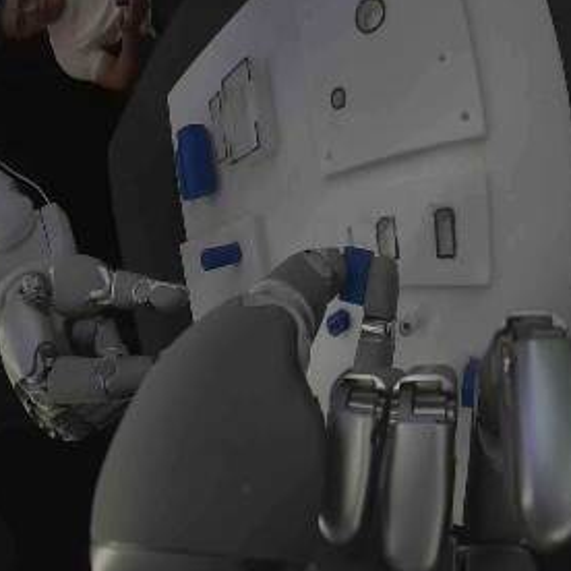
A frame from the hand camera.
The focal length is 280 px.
Q1. Tell me the distance from the viewpoint to pixel column 557, row 232. No need to be exact. Reply in plain English.
A1. Maybe 0.10m.

Q2. Verify: pixel column 433, row 168 has smaller depth from the camera than pixel column 545, row 269. Answer yes or no.
A2. no

Q3. Estimate the camera's range to pixel column 472, row 348. No need to be exact. Reply in plain English.
A3. It's 0.14m away.

Q4. How much distance separates the camera from pixel column 507, row 71? No need to be exact. Reply in plain English.
A4. It's roughly 0.11m from the lens.

Q5. Please report the distance between the lens and pixel column 472, row 170. No need to be exact. Reply in plain English.
A5. Depth: 0.13m.

Q6. What's the z-distance of pixel column 247, row 265 from the camera? No need to be exact. Reply in plain English.
A6. That's 0.25m.

Q7. Measure the straight-line distance from pixel column 433, row 168 to pixel column 472, row 170. No need to be exact. Reply in plain English.
A7. The distance is about 0.02m.

Q8. Estimate the real-world distance between pixel column 545, row 269 and pixel column 472, row 348. No need to be exact. Reply in plain English.
A8. That's roughly 0.06m.

